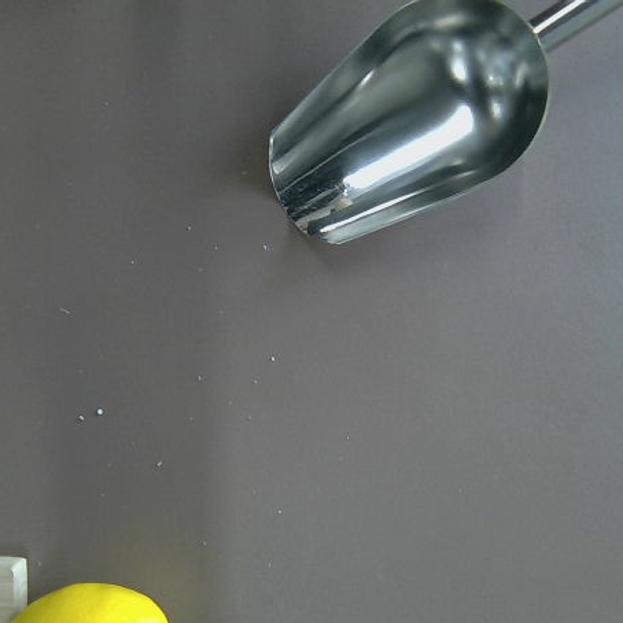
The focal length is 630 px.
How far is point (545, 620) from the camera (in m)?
0.362
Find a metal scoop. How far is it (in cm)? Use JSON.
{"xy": [434, 106], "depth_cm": 33.1}
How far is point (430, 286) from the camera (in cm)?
35.8
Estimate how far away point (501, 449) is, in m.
0.360
